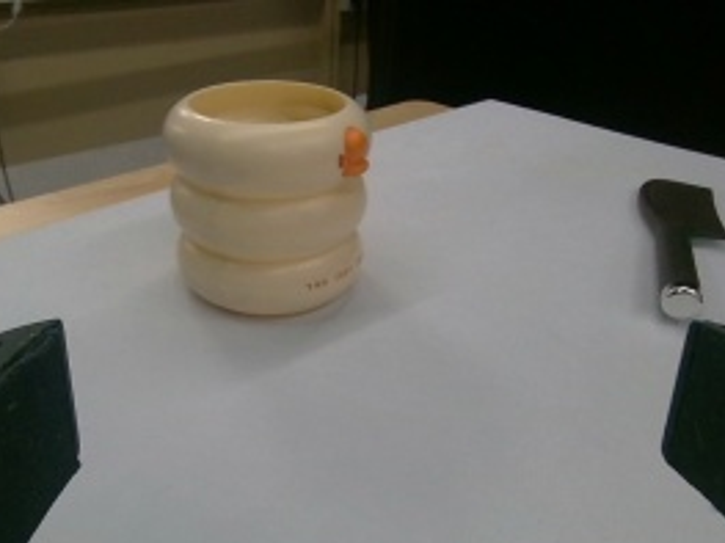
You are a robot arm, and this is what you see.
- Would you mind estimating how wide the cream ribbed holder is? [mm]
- Approximately 97mm.
